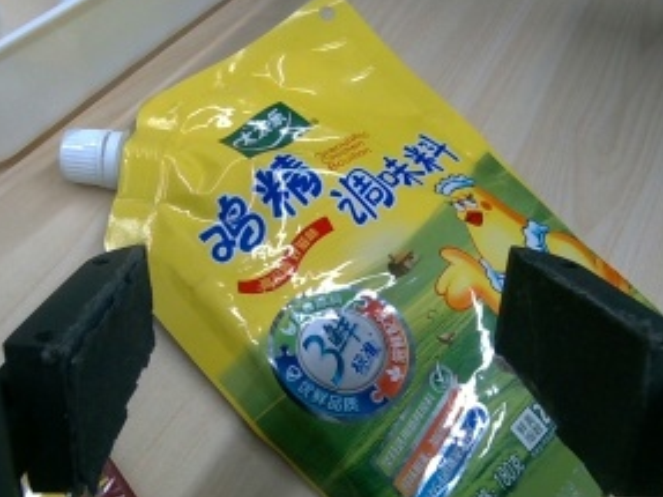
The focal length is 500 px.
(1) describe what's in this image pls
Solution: A yellow and green pouch with Chinese text and a cartoon chicken lies on a light wood-look surface between two black gripper fingers, with part of a pale tray-like object at the top left.
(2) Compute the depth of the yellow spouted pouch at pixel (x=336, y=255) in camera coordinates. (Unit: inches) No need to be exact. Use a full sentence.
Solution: The camera is separated from the yellow spouted pouch at pixel (x=336, y=255) by 7 inches.
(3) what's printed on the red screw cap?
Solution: The screw cap is white, not red, and no printing is visible on it.
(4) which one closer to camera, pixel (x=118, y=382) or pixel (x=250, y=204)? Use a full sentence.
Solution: Of pixel (x=118, y=382) and pixel (x=250, y=204), the lower depth value goes to pixel (x=118, y=382).
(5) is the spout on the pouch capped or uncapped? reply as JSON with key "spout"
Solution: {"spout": "capped"}
